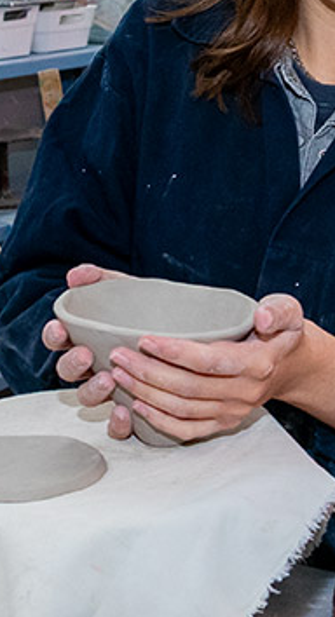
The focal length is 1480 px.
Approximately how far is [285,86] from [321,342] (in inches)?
14.3

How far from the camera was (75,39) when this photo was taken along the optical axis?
12.1 feet

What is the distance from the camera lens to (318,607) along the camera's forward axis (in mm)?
1148

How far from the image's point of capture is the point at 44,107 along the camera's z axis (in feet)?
12.2

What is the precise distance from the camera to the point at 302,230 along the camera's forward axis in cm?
135

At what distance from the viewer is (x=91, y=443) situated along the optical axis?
101 centimetres

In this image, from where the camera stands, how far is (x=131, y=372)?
985 millimetres

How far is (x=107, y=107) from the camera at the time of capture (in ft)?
4.84

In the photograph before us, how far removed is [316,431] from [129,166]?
35cm

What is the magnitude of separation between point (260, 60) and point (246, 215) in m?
0.15

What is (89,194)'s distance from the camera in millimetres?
1456

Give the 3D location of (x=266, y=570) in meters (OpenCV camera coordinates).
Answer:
(0.06, 0.16, 0.91)

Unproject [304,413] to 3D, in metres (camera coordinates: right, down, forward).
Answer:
(0.12, 0.09, 1.29)

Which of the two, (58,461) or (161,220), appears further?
(161,220)

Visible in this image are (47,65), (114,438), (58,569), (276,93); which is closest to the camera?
(58,569)

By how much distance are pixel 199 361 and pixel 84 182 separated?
1.70ft

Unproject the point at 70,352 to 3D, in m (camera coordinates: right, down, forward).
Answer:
(-0.07, 0.03, 1.03)

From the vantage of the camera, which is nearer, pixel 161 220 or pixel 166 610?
pixel 166 610

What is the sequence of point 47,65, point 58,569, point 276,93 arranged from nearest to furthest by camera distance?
1. point 58,569
2. point 276,93
3. point 47,65

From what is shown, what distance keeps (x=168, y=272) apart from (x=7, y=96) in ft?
9.08

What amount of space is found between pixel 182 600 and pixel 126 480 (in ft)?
0.31

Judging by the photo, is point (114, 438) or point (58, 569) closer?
point (58, 569)

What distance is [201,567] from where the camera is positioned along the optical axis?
2.92 ft
